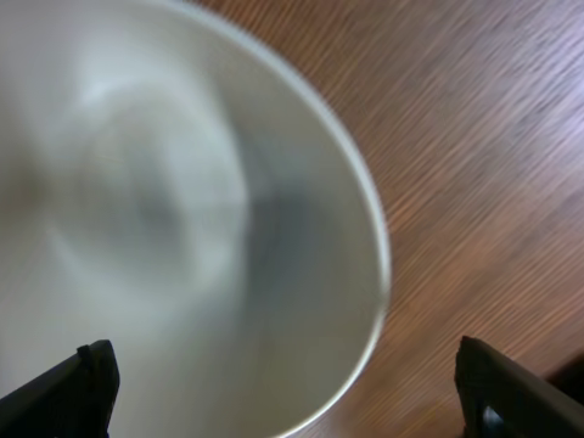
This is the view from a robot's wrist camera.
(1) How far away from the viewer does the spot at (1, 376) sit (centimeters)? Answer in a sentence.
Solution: The spot at (1, 376) lies at roughly 16.1 centimeters from the camera.
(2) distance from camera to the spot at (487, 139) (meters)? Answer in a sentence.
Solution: Seen from the camera, the spot at (487, 139) lies at a depth of 0.160 meters.
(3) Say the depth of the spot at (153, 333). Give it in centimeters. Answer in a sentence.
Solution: The spot at (153, 333) appears at a camera distance of 21.1 centimeters.
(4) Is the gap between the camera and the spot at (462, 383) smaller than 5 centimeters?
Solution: No.
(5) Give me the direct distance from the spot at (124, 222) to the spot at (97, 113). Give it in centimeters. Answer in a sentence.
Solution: A straight line from the spot at (124, 222) to the spot at (97, 113) would be 5.1 centimeters long.
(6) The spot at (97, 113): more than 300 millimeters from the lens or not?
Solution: No.
